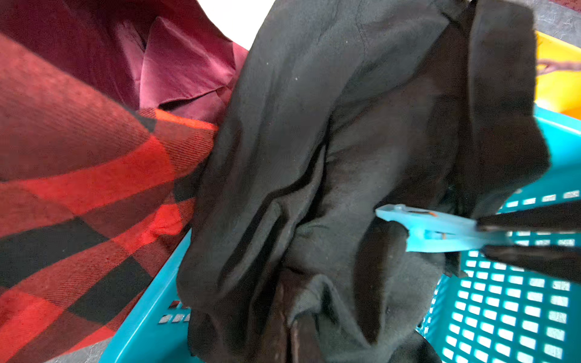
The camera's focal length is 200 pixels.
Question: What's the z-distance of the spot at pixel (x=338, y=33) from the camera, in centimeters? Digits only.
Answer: 13.7

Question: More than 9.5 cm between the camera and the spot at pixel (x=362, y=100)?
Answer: Yep.

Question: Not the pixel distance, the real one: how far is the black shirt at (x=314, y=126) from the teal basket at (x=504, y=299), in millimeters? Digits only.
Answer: 209

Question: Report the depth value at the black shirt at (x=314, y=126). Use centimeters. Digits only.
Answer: 13.0

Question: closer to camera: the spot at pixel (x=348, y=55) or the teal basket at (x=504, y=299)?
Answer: spot at pixel (x=348, y=55)

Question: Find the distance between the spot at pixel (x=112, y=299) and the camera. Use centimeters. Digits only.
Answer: 14.0

